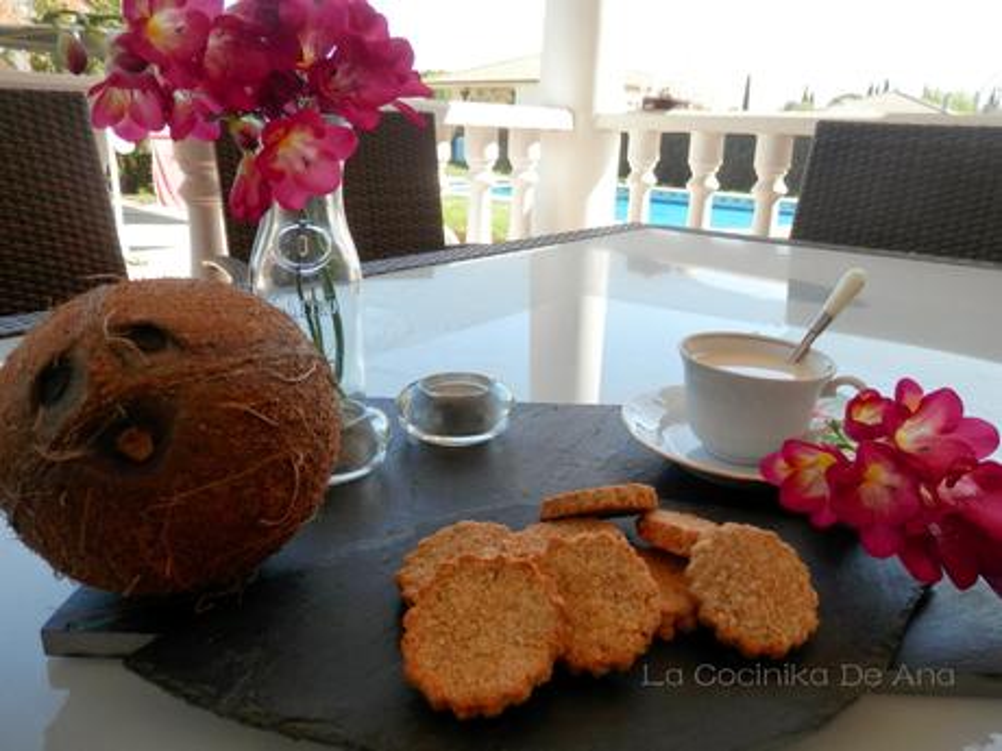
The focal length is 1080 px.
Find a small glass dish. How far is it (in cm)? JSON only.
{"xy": [456, 408], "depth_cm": 63.4}
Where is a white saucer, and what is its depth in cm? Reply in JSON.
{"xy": [689, 449], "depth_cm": 61.7}
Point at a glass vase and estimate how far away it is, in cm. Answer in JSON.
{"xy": [323, 312], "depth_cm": 60.8}
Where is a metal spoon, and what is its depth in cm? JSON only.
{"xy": [831, 310], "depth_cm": 65.3}
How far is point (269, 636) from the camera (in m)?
0.47
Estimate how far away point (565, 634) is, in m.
0.45
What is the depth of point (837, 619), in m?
0.48
